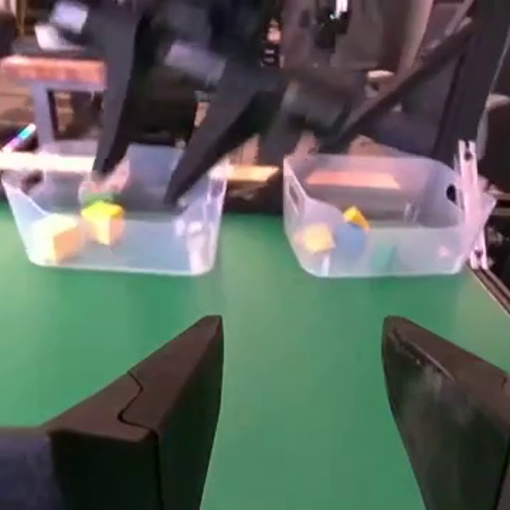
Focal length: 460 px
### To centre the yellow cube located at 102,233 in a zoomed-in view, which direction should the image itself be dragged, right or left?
right

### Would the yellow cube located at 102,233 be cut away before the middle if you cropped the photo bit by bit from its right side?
no

